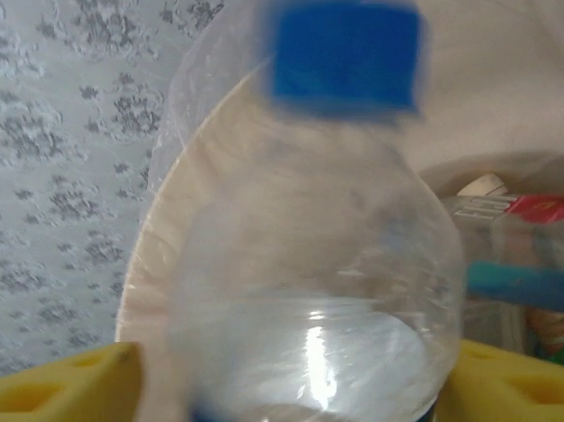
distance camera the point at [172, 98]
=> Approximately 17.2 cm.
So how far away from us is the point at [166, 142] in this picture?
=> Approximately 18.2 cm.
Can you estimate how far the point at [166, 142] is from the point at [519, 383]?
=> Approximately 16.4 cm.
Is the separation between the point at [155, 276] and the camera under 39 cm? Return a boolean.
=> True
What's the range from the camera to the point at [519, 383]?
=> Approximately 6.9 cm.
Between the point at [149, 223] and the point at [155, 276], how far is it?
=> Approximately 2.9 cm.
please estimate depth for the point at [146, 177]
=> Approximately 40.1 cm.
